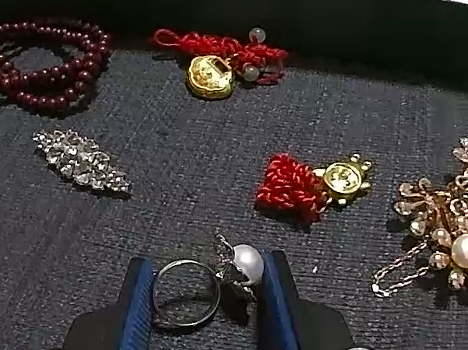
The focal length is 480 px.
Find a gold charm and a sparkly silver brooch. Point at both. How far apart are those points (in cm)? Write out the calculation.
Gold charm: at (222, 64), depth ≈ 18.3 cm
Sparkly silver brooch: at (82, 161), depth ≈ 15.5 cm
Gap across the image ≈ 6.0 cm
Depth gap = 18.3 - 15.5 = 2.8 cm
Total distance = √(gap across the image² + depth gap²) = √(6.0² + 2.8²) = 6.6 cm
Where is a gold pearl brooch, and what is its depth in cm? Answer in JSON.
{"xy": [459, 231], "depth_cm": 12.1}
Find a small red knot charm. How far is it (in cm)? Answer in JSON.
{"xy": [311, 187], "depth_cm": 13.8}
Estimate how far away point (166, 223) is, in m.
0.145
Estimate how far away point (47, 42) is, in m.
0.209
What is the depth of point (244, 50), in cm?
18.2
